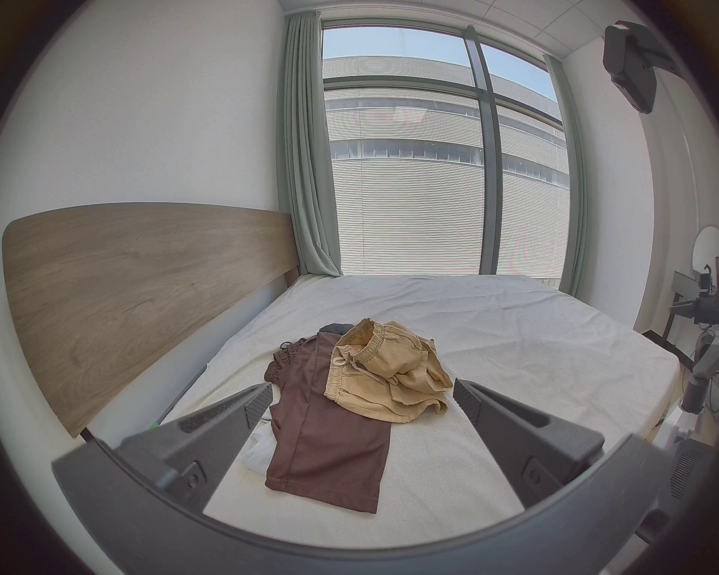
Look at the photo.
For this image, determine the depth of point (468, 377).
about 0.44 m
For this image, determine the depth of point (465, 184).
about 1.39 m
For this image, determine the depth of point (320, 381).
about 0.39 m
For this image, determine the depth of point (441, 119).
about 1.22 m
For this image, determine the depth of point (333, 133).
about 1.25 m
